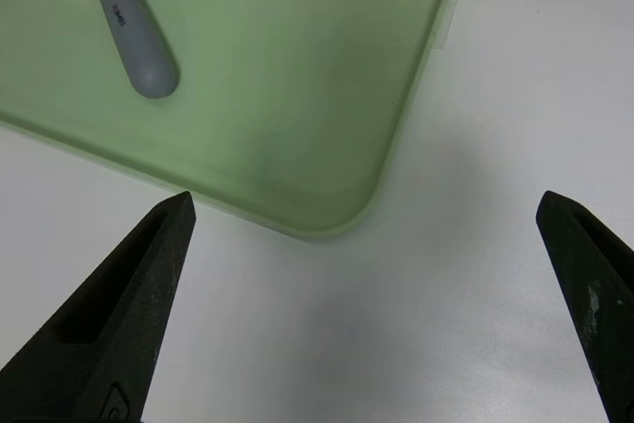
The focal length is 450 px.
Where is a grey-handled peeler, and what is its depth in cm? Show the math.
Pixel: (144, 55)
Opposite edges: (114, 40), (153, 24)
Span in pixels = √((153 − 114)² + (40 − 24)²) = 42 px
Real span ≈ 2.2 cm
Distance = focal length × real span ÷ span in pixels = 450 × 2.2 ÷ 42 = 23.6 cm
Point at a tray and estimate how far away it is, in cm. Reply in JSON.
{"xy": [302, 44], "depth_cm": 23.4}
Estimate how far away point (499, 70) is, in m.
0.217
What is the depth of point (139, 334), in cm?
8.6
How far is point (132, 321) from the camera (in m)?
0.082
